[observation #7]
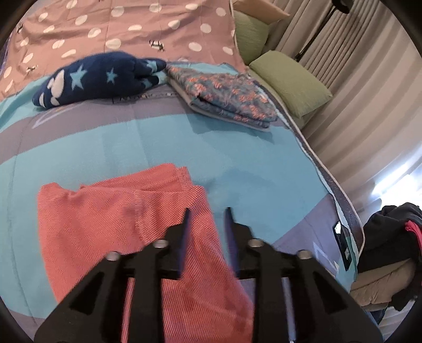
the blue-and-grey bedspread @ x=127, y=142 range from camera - 20.2 cm
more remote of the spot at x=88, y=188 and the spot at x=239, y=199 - the spot at x=239, y=199
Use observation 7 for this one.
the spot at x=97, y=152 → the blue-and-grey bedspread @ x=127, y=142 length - 4.5 cm
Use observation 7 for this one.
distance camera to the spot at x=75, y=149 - 16.9 cm
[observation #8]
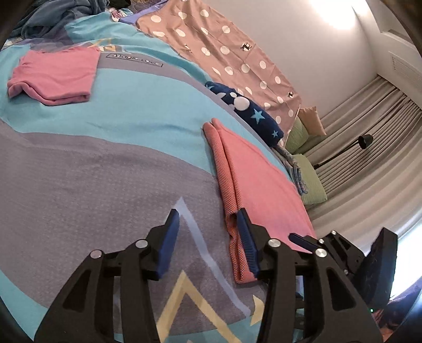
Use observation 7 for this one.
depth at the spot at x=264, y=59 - 86.2 cm
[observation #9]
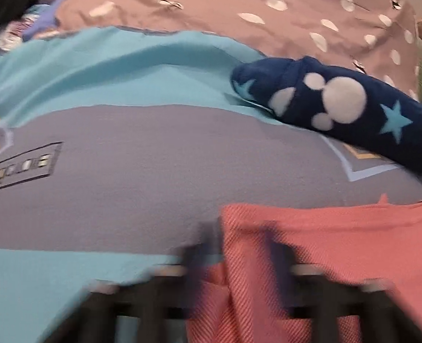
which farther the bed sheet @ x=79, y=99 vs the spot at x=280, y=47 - the spot at x=280, y=47
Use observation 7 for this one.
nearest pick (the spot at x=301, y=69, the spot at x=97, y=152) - the spot at x=97, y=152
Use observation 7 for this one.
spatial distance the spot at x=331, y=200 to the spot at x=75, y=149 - 61.8 cm
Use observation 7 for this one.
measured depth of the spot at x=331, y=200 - 38.7 cm
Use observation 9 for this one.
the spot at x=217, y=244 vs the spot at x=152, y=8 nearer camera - the spot at x=217, y=244
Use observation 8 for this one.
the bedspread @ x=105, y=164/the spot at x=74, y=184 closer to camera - the spot at x=74, y=184
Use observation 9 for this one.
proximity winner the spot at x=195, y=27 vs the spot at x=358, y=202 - the spot at x=358, y=202
